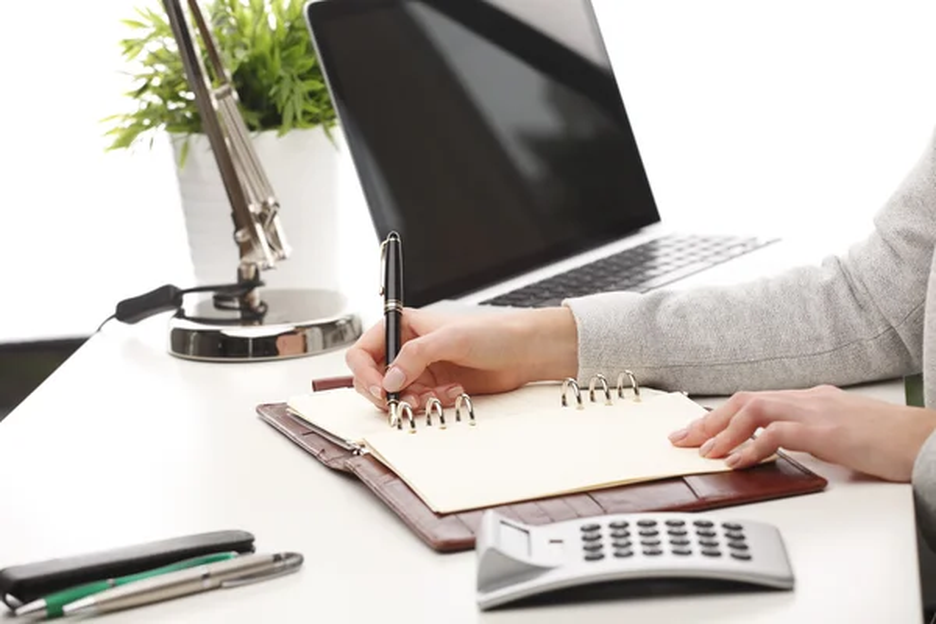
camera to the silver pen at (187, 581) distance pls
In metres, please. 0.877 metres
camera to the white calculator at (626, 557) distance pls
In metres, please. 0.846 metres
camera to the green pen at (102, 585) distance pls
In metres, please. 0.872 metres
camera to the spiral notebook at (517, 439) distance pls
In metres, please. 1.040 metres
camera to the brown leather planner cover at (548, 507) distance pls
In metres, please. 0.940 metres
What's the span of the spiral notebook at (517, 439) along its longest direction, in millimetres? 242 millimetres
